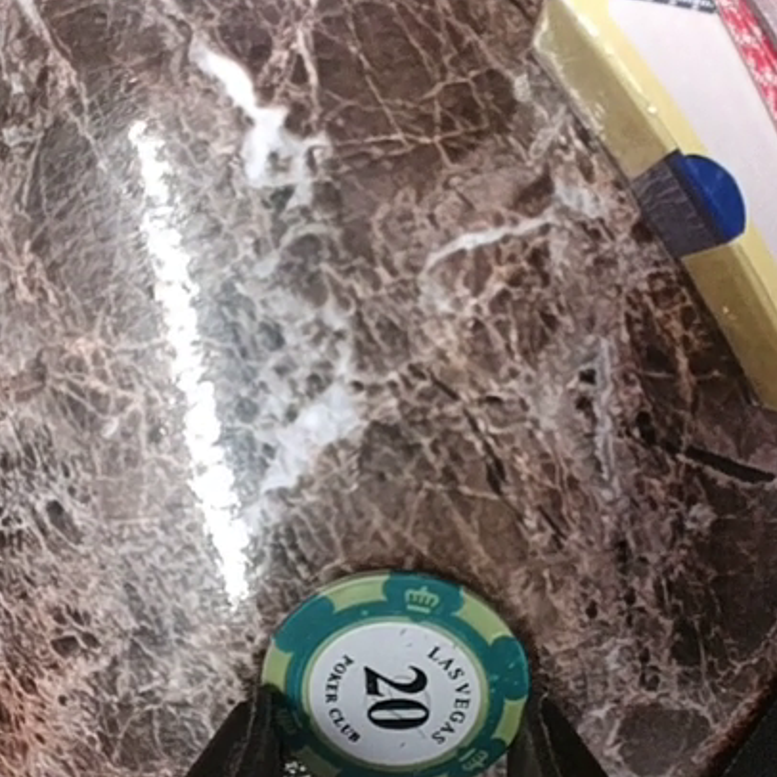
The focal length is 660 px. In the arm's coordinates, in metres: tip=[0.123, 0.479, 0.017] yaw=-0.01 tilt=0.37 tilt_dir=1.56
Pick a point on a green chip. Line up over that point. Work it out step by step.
Green chip: at (399, 674)
Where the gripper would land: (394, 729)
Error right in the image ≈ 0.001 m
Error up in the image ≈ 0.012 m
Image right, in the arm's axes = (cos(yaw), sin(yaw)) = (cos(-0.01), sin(-0.01)) = (1.000, -0.010)
Image up, in the arm's axes = (-sin(yaw), cos(yaw)) = (0.010, 1.000)
Move = error right · image right + error up · image up = 0.001 · (1.000, -0.010) + 0.012 · (0.010, 1.000) = (0.001, 0.012) m
Goal = tip + move = (0.123, 0.479) + (0.001, 0.012) = (0.124, 0.491) m
Length of the move = √(0.001² + 0.012²) = 0.012 m
Lined up to begin with (within 0.02 m)? 0.012 < 0.02, so yes
